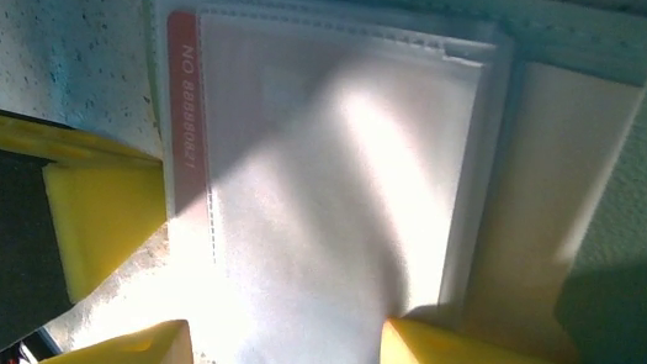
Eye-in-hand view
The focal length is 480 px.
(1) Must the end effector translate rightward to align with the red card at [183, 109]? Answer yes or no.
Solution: No
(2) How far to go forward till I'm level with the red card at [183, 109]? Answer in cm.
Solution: 3.3 cm
